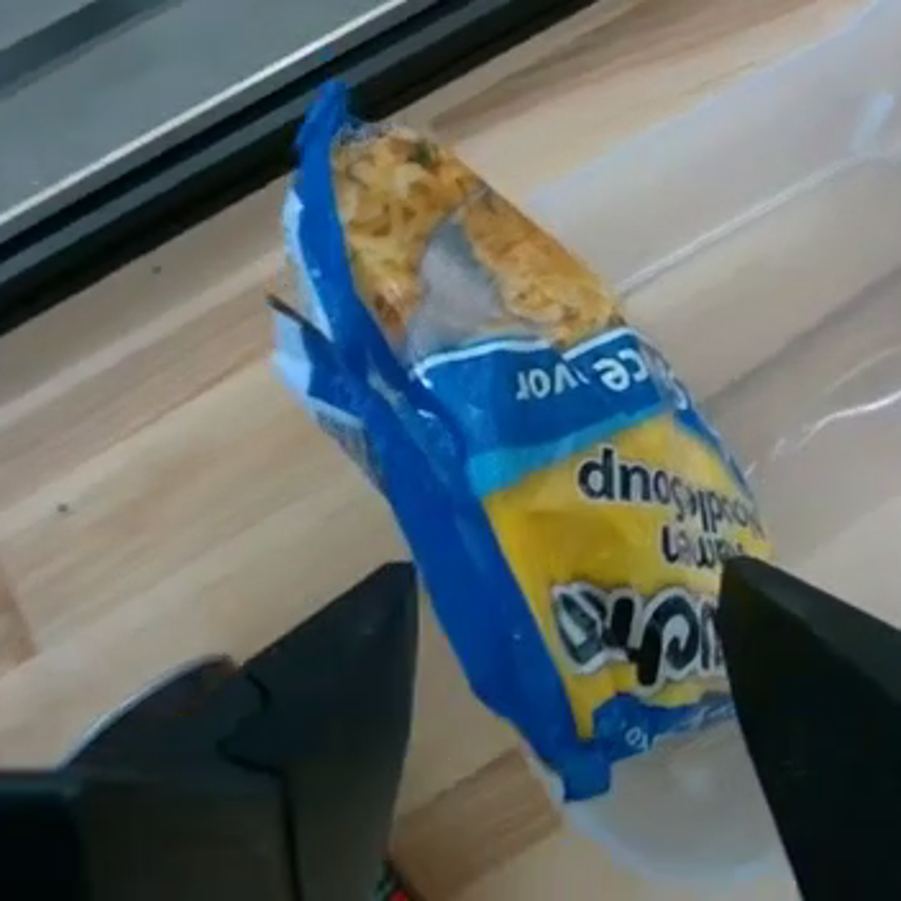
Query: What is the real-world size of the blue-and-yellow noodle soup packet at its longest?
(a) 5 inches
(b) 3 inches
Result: (a) 5 inches
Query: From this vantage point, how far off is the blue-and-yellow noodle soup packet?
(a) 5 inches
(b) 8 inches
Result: (a) 5 inches
